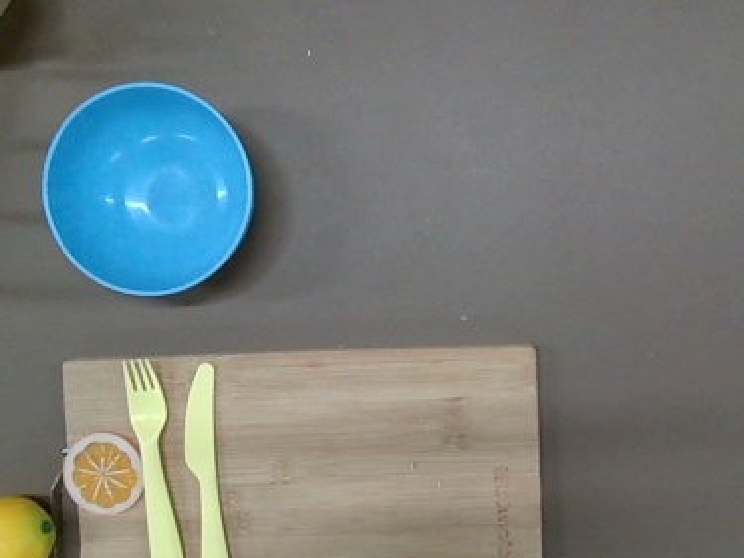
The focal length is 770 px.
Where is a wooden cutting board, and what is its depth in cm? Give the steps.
Location: (377, 469)
Endpoints: (178, 522), (539, 511)
Span in the image = sqrt((539 - 178)^2 + (522 - 511)^2) = 361 px
Actual span ≈ 25.2 cm
Depth = focal length * actual span / span in the image = 770 * 25.2 / 361 = 53.8 cm
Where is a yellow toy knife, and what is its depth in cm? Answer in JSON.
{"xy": [197, 431], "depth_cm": 53.1}
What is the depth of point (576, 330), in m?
0.542
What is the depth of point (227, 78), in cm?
53.5
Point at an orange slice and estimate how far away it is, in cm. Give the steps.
Location: (100, 465)
Endpoints: (103, 433), (103, 513)
Span in the image = 513 - 433 = 80 px
Actual span ≈ 5.6 cm
Depth = focal length * actual span / span in the image = 770 * 5.6 / 80 = 53.9 cm
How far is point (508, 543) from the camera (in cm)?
53.7
